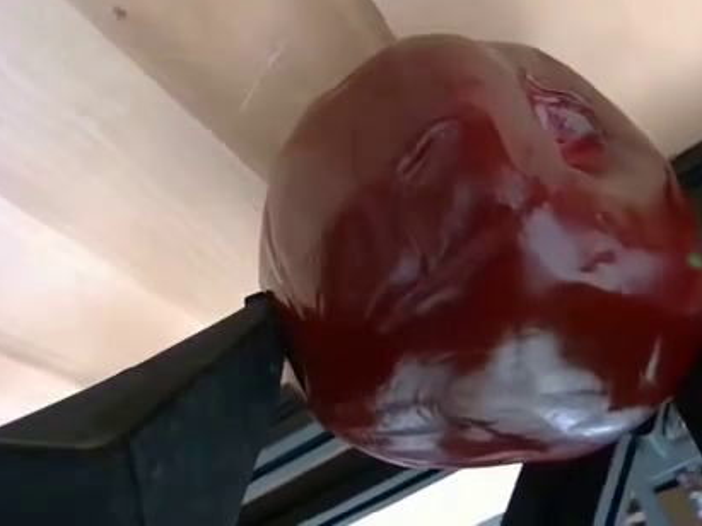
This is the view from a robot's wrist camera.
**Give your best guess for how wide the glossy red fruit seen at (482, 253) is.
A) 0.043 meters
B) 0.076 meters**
B)

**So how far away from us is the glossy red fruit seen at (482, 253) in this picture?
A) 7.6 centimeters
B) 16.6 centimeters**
A)

